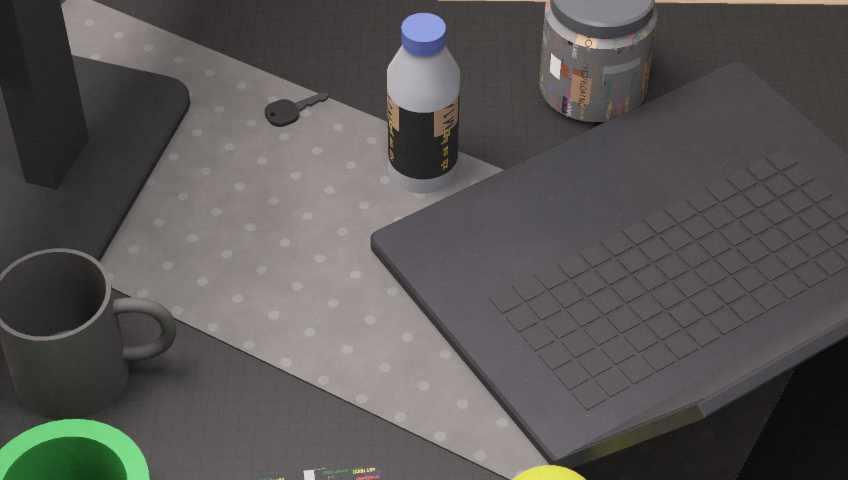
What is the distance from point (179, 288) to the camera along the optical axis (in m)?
1.138

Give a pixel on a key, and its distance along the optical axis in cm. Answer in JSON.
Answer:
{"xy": [290, 109], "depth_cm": 125.1}

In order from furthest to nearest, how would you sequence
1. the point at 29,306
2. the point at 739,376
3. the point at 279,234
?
the point at 279,234
the point at 29,306
the point at 739,376

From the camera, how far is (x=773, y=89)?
125.6 centimetres

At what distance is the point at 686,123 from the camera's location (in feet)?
4.038

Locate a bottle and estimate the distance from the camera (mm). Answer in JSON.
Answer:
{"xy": [423, 108], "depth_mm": 1134}

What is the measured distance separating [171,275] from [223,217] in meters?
0.063

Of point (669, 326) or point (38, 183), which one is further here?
point (38, 183)

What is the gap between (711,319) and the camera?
1104mm

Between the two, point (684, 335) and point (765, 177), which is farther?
point (765, 177)

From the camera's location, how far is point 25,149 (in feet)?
3.815

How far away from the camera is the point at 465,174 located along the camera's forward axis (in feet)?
3.975

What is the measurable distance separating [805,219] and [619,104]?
16.6cm

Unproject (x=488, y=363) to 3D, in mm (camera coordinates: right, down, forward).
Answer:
(42, 81, 1080)

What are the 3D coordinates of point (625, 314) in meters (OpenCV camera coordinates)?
(0.136, 0.050, 1.107)

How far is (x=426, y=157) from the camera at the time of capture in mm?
1170

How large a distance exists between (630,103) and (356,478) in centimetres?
38.1

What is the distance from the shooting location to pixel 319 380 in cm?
108.6

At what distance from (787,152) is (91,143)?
1.690ft
